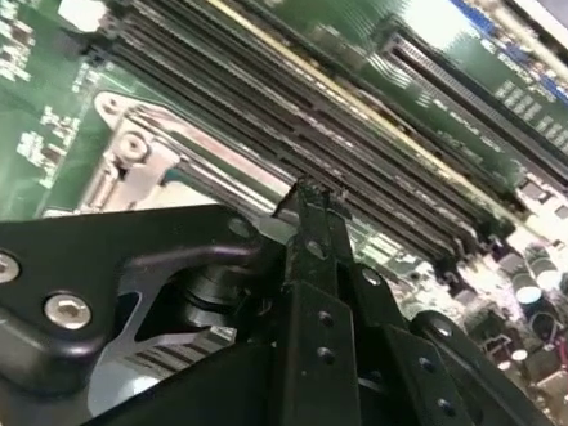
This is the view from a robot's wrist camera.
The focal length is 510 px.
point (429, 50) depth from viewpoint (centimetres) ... 14.8
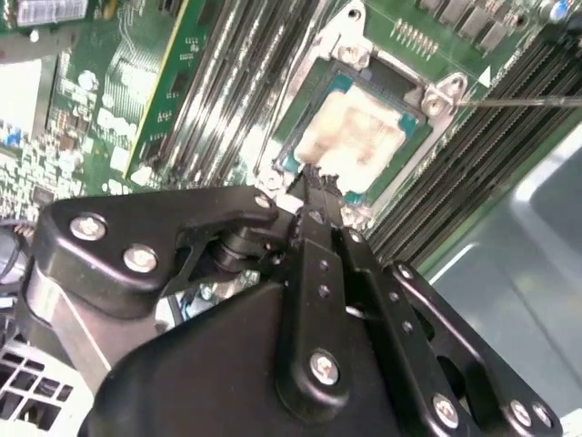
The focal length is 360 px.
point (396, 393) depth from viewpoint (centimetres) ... 7.2
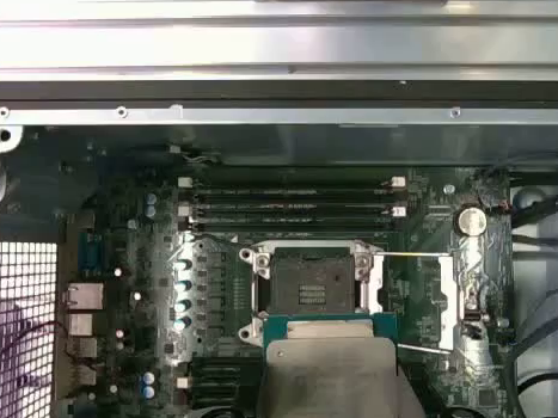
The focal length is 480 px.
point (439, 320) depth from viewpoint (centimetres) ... 32.8
